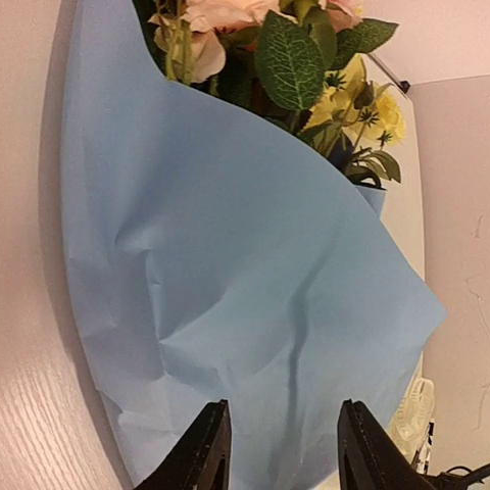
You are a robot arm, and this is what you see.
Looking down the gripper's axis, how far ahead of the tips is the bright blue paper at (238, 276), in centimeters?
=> Looks like 8.4 cm.
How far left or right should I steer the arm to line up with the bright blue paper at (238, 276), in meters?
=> Around 0.026 m to the left.
